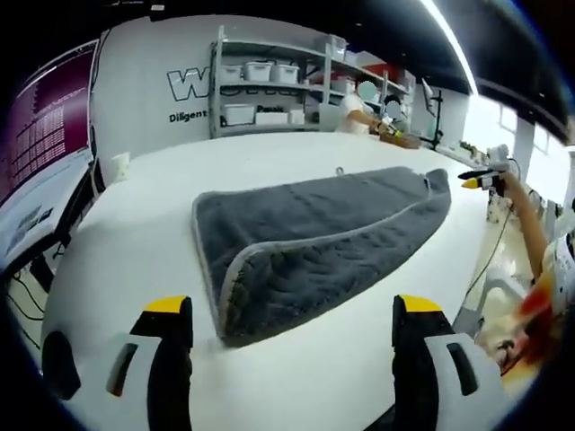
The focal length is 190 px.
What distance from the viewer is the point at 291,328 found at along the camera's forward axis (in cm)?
14.5

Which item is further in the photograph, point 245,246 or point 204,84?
point 204,84

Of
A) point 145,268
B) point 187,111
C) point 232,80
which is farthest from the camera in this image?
point 187,111

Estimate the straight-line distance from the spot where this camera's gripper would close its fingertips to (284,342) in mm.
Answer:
56

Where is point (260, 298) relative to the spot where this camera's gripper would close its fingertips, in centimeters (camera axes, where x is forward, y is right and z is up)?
(3.1, -2.4, -2.3)

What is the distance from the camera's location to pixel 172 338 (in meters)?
0.062

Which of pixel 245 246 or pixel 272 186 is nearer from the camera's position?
pixel 245 246

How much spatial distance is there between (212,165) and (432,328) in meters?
0.586

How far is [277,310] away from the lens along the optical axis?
14.9 centimetres

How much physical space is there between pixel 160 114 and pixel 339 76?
3076 millimetres

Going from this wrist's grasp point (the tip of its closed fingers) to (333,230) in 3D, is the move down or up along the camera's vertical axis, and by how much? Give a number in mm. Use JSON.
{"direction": "up", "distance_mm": 30}

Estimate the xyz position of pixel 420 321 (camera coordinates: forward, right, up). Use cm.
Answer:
(6.6, 6.3, -5.1)

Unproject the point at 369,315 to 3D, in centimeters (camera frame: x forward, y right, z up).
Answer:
(15.5, 7.6, -9.7)

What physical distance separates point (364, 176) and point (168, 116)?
259.0 cm

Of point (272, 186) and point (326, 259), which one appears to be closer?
point (326, 259)

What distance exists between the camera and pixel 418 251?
0.760 feet

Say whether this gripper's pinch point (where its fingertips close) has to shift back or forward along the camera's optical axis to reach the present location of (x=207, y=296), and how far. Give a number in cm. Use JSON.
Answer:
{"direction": "forward", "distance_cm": 4.0}

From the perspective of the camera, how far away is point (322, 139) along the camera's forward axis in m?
1.003

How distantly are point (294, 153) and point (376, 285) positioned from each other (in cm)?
57.2

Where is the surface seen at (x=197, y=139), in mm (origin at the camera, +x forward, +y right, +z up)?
(2259, -1302, 1048)

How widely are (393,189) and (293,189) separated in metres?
0.248

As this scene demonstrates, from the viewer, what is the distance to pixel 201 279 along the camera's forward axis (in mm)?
182

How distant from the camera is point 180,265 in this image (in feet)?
0.638

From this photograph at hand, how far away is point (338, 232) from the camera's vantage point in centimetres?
25.4

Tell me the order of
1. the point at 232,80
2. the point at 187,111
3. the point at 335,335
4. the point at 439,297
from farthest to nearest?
the point at 187,111
the point at 232,80
the point at 439,297
the point at 335,335

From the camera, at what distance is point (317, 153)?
69.0 cm

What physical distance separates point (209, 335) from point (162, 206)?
0.931 ft
